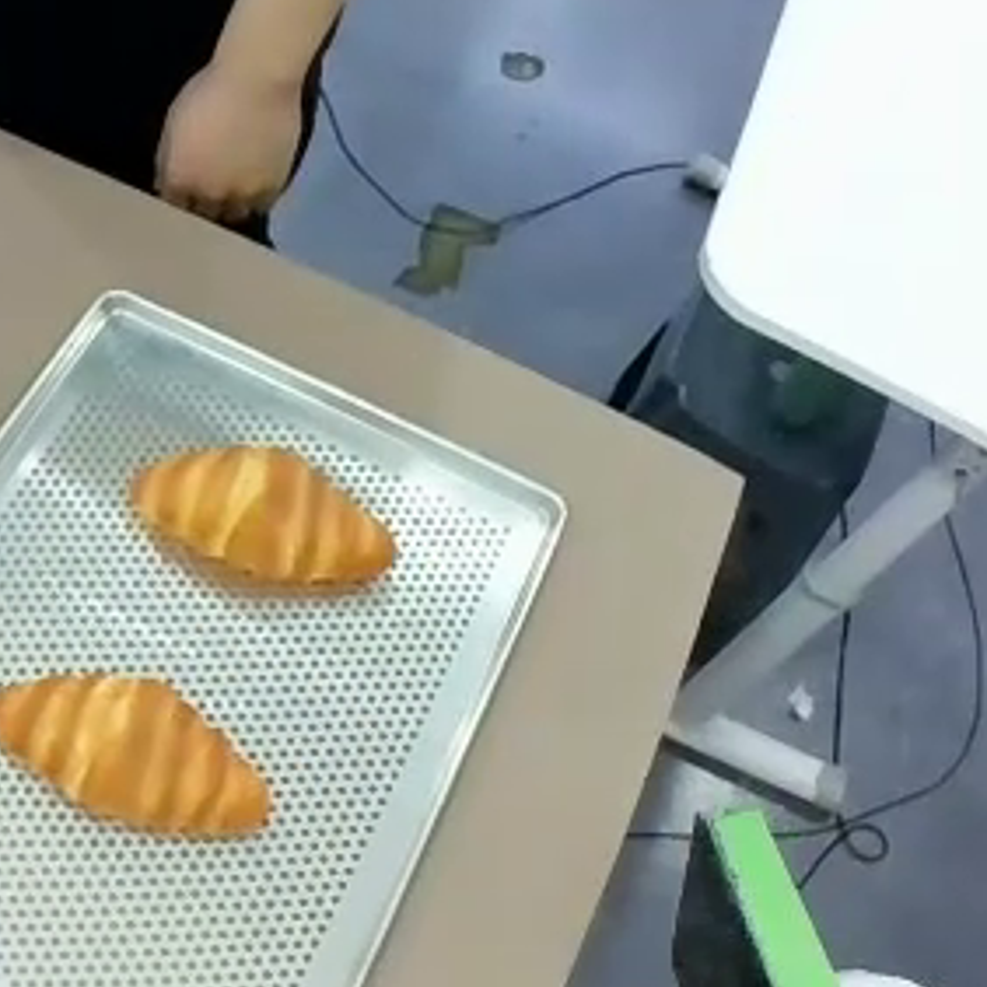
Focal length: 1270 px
If only a small patch of counter is free, is the perforated silver metal tray seen at 169,974 the worse one to put there rather than the croissant seen at 120,747?
=> yes
In the sentence 'the perforated silver metal tray seen at 169,974 is ___ than the croissant seen at 120,747', which word makes the sentence true, smaller or bigger?
=> bigger
